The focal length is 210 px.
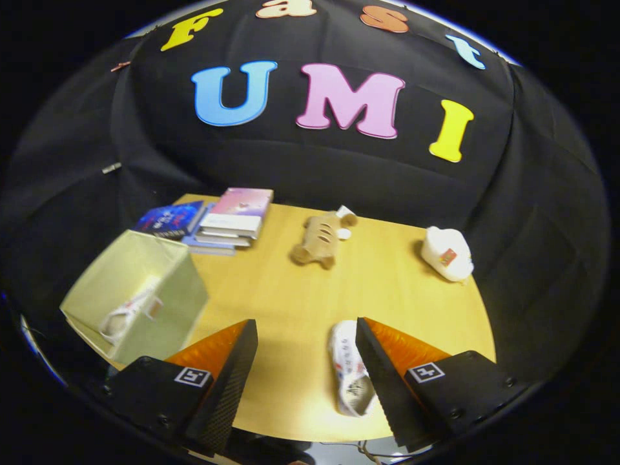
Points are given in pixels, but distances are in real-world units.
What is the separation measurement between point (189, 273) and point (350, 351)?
1.090 feet

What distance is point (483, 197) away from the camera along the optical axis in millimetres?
739

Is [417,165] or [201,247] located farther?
[417,165]

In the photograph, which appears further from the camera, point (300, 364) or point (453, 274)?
point (453, 274)

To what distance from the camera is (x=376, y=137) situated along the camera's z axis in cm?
64.9

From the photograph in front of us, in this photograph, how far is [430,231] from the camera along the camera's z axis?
1.812 ft

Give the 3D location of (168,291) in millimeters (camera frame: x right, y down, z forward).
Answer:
(-244, 115, 294)

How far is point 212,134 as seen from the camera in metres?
0.680

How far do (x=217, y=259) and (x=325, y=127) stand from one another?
592 mm

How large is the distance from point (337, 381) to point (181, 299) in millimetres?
339

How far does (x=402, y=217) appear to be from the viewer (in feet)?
2.828

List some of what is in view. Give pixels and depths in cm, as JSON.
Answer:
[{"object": "white rounded container", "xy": [447, 253], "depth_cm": 47.3}, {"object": "round pale wooden table", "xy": [288, 297], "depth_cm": 44.8}]

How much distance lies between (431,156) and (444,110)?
9.10 inches

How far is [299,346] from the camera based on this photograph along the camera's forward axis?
349 mm

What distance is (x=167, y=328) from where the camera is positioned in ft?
0.926

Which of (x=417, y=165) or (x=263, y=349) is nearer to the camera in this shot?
(x=263, y=349)

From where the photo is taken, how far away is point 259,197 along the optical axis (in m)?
0.643

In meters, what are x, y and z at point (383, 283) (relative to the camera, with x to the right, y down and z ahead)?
(0.188, 0.148, 0.500)
